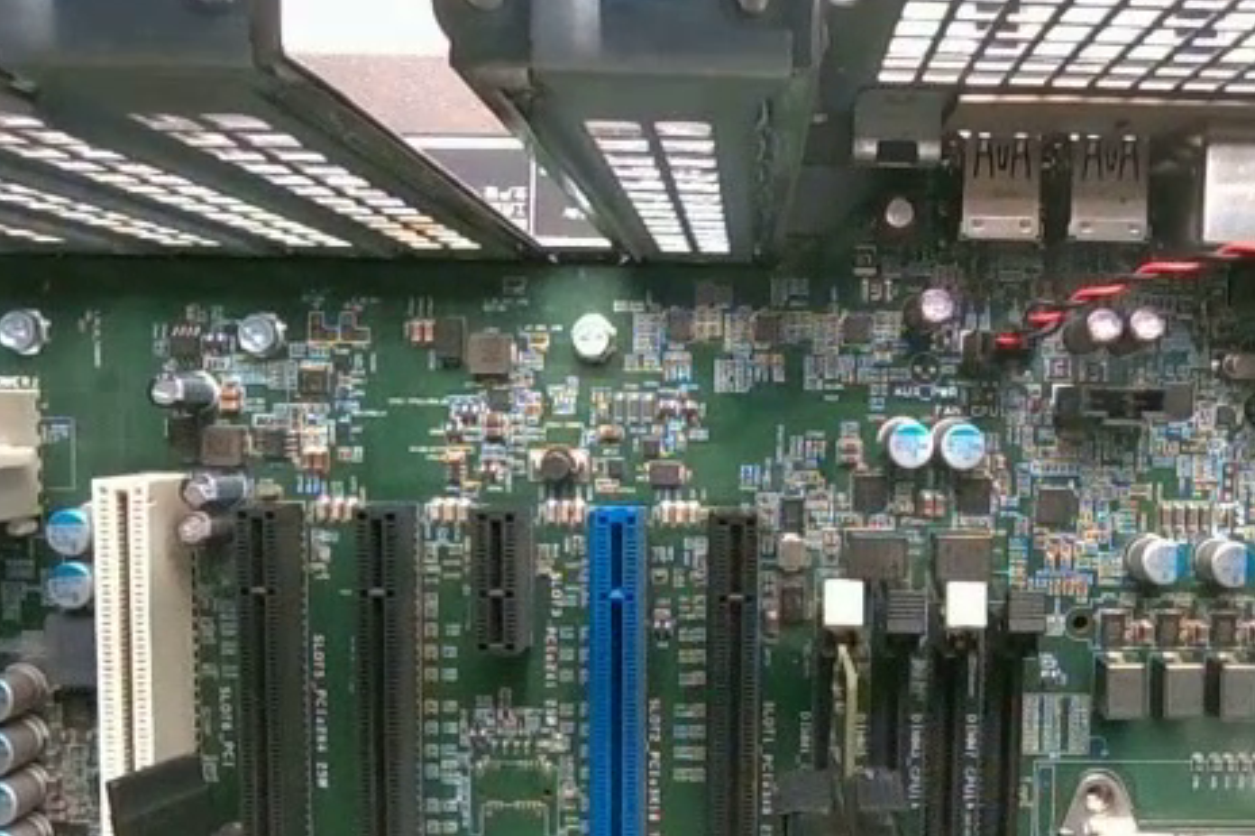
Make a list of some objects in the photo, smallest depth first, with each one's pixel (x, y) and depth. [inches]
- silver cylindrical capacitor: [193, 390]; 7.2 in
- silver cylindrical capacitor: [1085, 331]; 7.2 in
- black expansion slot: [501, 539]; 7.2 in
- silver cylindrical capacitor: [1150, 558]; 7.3 in
- silver cylindrical capacitor: [1223, 564]; 7.3 in

